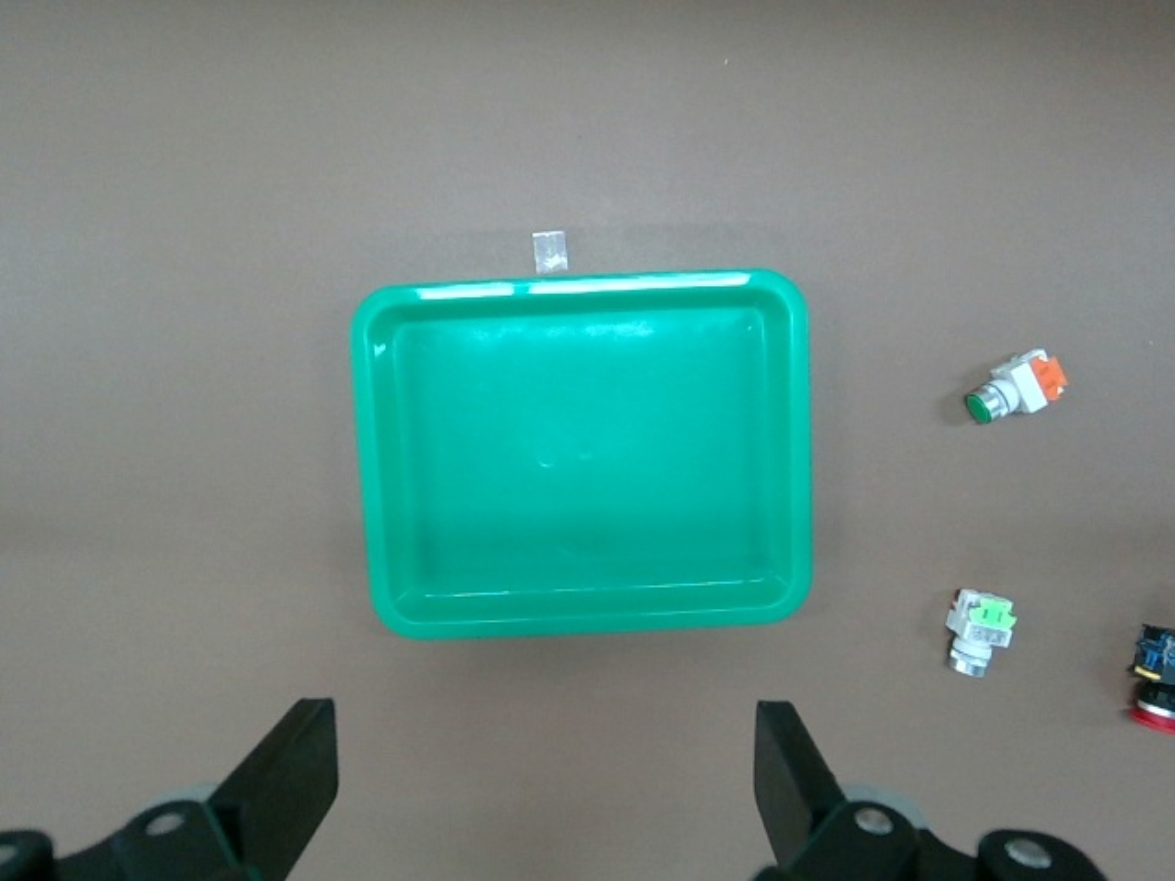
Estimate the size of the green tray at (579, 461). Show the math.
Real size ≈ 33.0 cm
Edge pixels: (361, 464), (812, 442)
Size in the image = √((812 − 361)² + (464 − 442)²) = 452 px
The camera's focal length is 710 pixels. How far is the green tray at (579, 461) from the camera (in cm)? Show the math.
Distance from the camera = focal length × real size / size in the image = 710 × 33.0 / 452 = 51.8 cm
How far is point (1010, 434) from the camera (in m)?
0.553
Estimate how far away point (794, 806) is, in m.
0.121
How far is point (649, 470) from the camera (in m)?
0.550
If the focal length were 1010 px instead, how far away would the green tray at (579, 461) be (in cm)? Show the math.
Distance from the camera = focal length × real size / size in the image = 1010 × 33.0 / 452 = 73.7 cm
